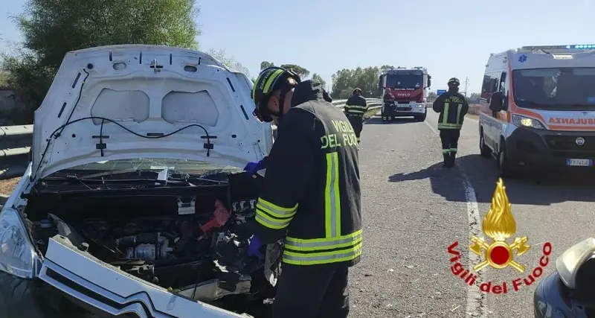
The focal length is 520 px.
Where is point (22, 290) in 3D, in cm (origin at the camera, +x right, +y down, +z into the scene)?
(-138, 66, 263)

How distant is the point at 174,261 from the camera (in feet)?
10.7

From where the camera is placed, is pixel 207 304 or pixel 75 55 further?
pixel 75 55

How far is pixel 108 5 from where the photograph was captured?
20906 mm

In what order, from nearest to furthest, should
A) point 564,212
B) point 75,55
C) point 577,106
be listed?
point 75,55 < point 564,212 < point 577,106

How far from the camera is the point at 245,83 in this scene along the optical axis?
385 cm

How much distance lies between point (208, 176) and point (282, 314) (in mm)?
1891

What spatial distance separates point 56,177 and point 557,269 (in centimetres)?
345

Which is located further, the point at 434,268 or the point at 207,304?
the point at 434,268

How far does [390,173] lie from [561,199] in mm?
3200

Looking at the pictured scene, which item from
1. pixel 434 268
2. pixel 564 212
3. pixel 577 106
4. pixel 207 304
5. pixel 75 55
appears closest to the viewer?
pixel 207 304

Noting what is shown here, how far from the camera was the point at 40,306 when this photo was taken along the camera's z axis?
2.54 metres

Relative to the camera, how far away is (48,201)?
3564 millimetres

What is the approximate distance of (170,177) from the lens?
13.8 feet

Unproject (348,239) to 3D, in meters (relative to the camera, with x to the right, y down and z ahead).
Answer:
(0.25, 0.39, 2.53)

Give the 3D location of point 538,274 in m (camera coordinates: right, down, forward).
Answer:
(2.18, 1.04, 4.74)

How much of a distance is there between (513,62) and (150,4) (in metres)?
16.0

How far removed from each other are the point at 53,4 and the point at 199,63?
774 inches

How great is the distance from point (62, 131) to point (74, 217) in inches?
25.4

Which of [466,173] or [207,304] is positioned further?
[466,173]

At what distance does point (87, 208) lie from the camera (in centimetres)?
384

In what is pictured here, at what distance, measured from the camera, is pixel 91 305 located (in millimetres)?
2365

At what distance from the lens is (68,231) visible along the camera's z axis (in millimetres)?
3205
